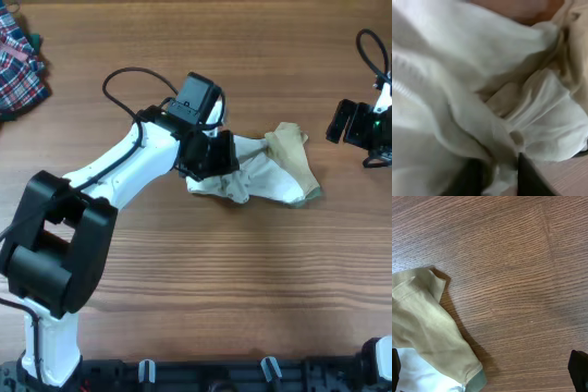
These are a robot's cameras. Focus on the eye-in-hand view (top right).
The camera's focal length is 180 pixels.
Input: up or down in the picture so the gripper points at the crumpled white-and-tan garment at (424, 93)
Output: up
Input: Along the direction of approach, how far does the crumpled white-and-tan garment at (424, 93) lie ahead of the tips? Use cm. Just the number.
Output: 1.8
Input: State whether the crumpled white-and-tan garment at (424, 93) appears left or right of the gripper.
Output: left
